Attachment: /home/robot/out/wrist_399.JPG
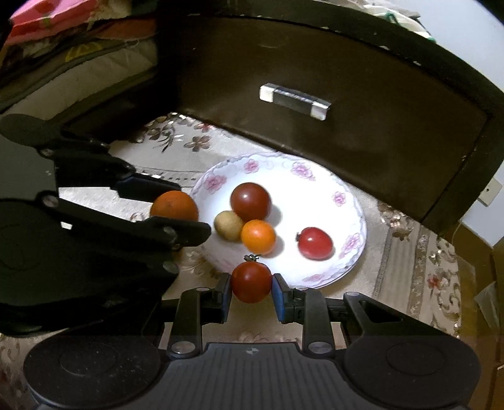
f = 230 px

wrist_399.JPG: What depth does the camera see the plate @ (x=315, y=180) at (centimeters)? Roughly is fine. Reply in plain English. The plate @ (x=315, y=180) has a depth from the camera of 28 cm.
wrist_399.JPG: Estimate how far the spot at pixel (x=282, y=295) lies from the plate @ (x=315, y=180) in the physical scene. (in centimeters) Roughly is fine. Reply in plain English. The 3D distance between the plate @ (x=315, y=180) and the spot at pixel (x=282, y=295) comes to 20 cm.
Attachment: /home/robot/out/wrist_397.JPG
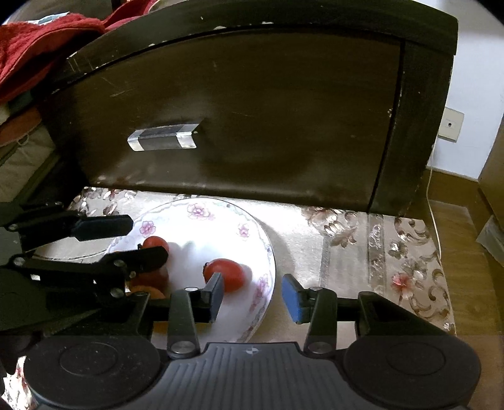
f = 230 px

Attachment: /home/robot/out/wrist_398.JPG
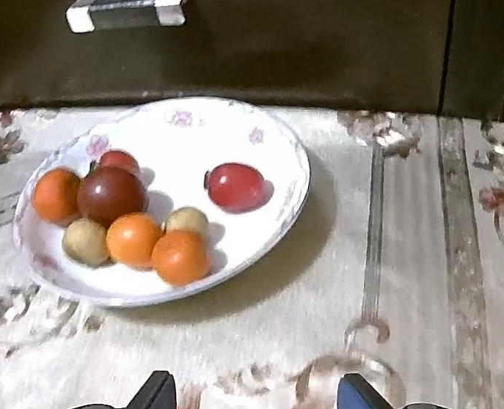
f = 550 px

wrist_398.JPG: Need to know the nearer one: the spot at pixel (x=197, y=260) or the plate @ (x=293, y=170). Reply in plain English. The nearer to the camera, of the spot at pixel (x=197, y=260) and the plate @ (x=293, y=170), is the spot at pixel (x=197, y=260).
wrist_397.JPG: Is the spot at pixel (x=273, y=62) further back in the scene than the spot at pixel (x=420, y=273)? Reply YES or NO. NO.
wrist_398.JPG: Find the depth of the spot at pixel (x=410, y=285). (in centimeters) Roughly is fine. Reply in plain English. Measured from the camera, the spot at pixel (x=410, y=285) is 28 cm away.
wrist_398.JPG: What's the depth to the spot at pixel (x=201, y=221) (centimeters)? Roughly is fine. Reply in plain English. Relative to the camera, the spot at pixel (x=201, y=221) sits at a depth of 30 cm.
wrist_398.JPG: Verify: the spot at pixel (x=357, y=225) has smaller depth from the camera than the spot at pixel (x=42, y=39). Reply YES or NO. YES.
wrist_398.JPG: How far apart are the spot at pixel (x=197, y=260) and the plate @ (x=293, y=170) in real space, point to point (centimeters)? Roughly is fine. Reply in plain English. distance from the spot at pixel (x=197, y=260) to the plate @ (x=293, y=170) is roughly 8 cm
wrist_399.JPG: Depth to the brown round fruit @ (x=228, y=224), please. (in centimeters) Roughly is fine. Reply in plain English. The range from the camera to the brown round fruit @ (x=228, y=224) is 21 cm.
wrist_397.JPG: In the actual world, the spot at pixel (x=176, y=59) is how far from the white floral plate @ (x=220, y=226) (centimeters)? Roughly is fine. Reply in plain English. The real-world distance between the spot at pixel (x=176, y=59) and the white floral plate @ (x=220, y=226) is approximately 17 cm.
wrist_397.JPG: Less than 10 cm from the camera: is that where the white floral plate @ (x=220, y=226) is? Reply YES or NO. NO.
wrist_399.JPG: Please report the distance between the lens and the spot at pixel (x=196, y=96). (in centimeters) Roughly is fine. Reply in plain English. The spot at pixel (x=196, y=96) lies at roughly 34 cm from the camera.
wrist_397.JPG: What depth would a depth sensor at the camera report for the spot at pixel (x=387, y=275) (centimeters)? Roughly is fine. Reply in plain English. The spot at pixel (x=387, y=275) lies at roughly 19 cm from the camera.
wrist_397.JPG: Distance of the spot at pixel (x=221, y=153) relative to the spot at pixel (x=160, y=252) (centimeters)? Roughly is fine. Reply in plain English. The straight-line distance between the spot at pixel (x=160, y=252) and the spot at pixel (x=221, y=153) is 12 cm.
